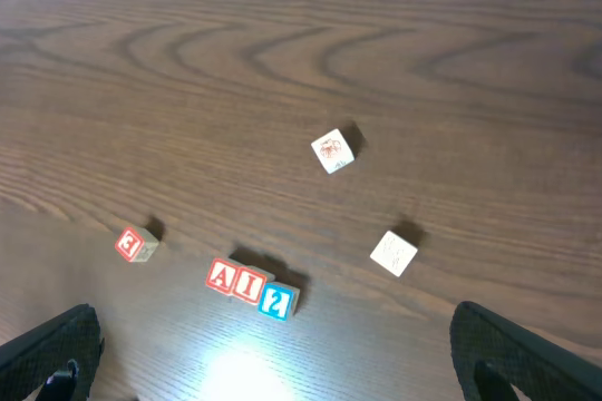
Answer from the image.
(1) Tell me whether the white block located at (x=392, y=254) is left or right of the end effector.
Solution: right
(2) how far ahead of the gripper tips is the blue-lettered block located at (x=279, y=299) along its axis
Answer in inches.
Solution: 8.0in
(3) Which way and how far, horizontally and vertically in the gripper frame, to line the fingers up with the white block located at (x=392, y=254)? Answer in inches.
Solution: right: 4.2in; down: 4.2in
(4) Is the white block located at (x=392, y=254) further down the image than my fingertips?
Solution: no
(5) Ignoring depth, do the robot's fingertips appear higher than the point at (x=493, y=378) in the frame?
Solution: yes
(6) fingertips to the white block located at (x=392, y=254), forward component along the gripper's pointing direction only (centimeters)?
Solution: 19.9cm
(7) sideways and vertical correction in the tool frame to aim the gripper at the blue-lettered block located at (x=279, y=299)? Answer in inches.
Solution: right: 0.3in; down: 6.2in
